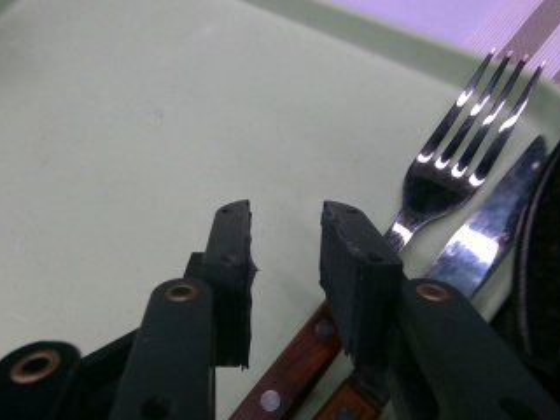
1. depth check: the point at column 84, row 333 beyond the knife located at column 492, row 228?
yes
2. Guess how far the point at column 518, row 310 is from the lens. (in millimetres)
It's 102 mm away.
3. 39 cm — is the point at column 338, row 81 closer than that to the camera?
yes
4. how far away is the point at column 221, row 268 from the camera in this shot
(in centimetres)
Its depth is about 7.1 cm.
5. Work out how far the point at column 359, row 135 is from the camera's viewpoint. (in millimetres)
I'd estimate 161 mm.
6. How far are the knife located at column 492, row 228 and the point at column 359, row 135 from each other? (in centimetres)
Roughly 6.1 cm in a straight line.
